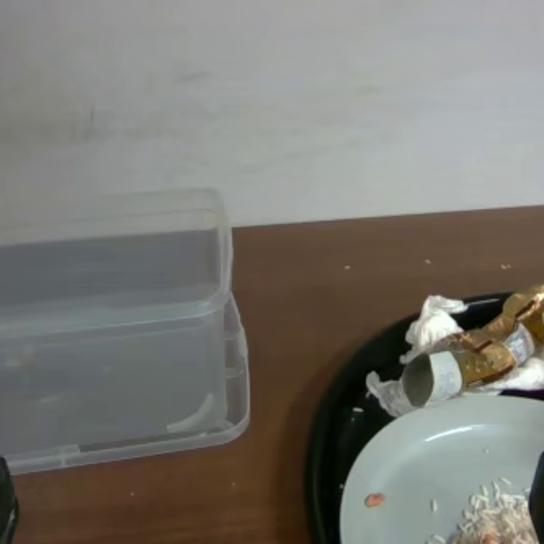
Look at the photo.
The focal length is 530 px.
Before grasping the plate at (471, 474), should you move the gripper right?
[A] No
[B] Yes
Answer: B
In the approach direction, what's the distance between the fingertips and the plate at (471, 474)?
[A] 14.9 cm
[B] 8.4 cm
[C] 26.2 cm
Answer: A
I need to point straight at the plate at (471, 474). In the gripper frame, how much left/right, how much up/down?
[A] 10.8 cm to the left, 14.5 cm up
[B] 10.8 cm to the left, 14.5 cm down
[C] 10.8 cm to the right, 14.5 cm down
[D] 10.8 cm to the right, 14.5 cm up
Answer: C
